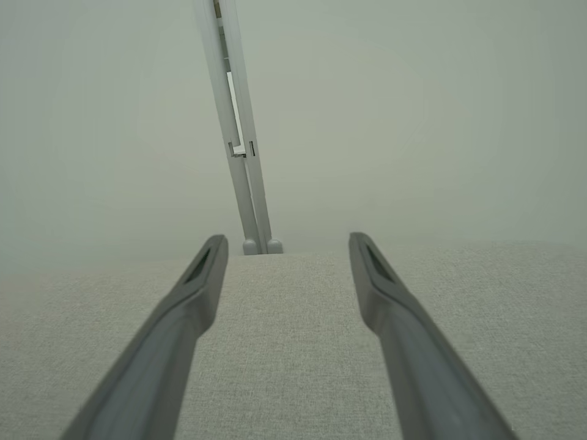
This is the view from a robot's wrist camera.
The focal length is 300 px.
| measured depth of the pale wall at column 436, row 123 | 67 cm |
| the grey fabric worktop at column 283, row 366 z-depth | 28 cm |
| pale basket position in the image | No pale basket in this image |
